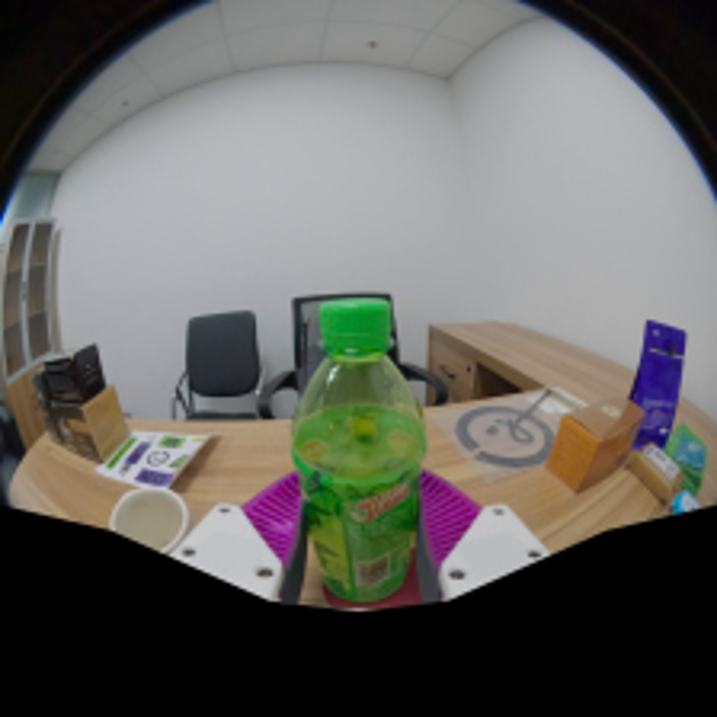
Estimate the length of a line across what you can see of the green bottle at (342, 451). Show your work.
Real size ≈ 4.9 cm
Edge pixels: (292, 451), (424, 451)
Apparent size = 424 - 292 = 132 px
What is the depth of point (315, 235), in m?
1.336
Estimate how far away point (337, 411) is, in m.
0.095
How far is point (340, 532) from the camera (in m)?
0.098
